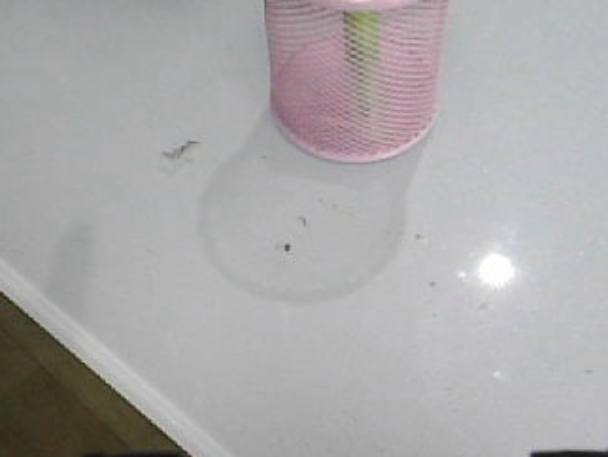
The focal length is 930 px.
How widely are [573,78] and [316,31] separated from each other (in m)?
0.157

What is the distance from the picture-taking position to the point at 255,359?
377 mm

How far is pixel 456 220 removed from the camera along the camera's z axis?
0.413m

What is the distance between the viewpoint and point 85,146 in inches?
17.51

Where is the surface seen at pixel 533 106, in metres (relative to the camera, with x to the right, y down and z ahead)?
(0.111, -0.059, 0.450)

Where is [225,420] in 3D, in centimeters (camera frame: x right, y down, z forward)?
(-3.1, 7.5, 36.2)

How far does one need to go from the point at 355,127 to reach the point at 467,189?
59 mm

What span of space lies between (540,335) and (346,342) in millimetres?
80

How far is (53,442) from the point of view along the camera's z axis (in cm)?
120.4

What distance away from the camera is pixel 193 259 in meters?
0.406

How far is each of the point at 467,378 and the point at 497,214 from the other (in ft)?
0.275

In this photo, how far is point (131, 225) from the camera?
0.417 meters

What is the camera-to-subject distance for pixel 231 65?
47.2 centimetres

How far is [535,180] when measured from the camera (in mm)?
424

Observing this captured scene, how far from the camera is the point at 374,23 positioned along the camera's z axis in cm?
35.9

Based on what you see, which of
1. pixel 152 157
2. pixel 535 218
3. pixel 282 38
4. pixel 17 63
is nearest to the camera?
pixel 282 38

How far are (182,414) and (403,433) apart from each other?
8.7cm

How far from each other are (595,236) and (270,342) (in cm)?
15.0

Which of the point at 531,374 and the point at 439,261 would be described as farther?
the point at 439,261

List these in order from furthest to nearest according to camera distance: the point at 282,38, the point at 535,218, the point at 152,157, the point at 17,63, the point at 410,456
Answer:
the point at 17,63 → the point at 152,157 → the point at 535,218 → the point at 282,38 → the point at 410,456

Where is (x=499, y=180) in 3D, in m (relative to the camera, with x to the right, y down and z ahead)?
(0.090, -0.022, 0.425)

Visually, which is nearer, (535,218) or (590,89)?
(535,218)

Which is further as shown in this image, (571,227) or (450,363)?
(571,227)
